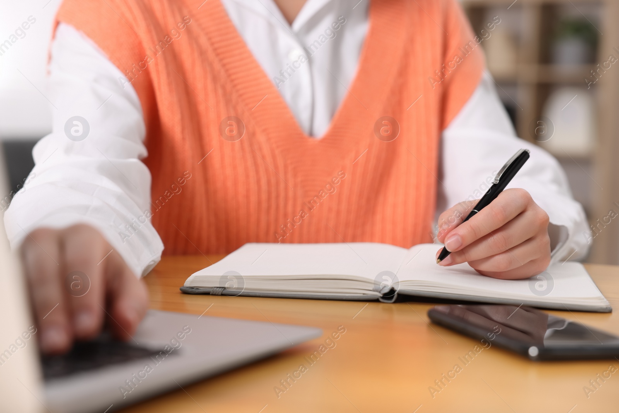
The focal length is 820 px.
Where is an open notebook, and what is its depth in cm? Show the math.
Position in the image: (385, 276)
Opposite edges: (193, 273), (608, 301)
Size in the image = √((608 - 193)² + (301 - 273)²) = 416 px
True size ≈ 28.6 cm
Distance from the camera = focal length × true size / size in the image = 820 × 28.6 / 416 = 56.4 cm
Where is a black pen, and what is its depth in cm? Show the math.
Position in the image: (495, 189)
Opposite edges: (436, 263), (527, 149)
Size in the image = √((527 - 436)² + (263 - 149)²) = 146 px
True size ≈ 10.2 cm
Distance from the camera = focal length × true size / size in the image = 820 × 10.2 / 146 = 57.3 cm
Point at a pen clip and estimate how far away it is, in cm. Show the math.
Position in the image: (507, 165)
Opposite edges: (492, 182), (523, 149)
Size in the image = √((523 - 492)² + (182 - 149)²) = 45 px
True size ≈ 3.2 cm
Distance from the camera = focal length × true size / size in the image = 820 × 3.2 / 45 = 58.3 cm
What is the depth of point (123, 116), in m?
0.724
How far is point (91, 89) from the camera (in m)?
0.715
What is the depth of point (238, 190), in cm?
81.2
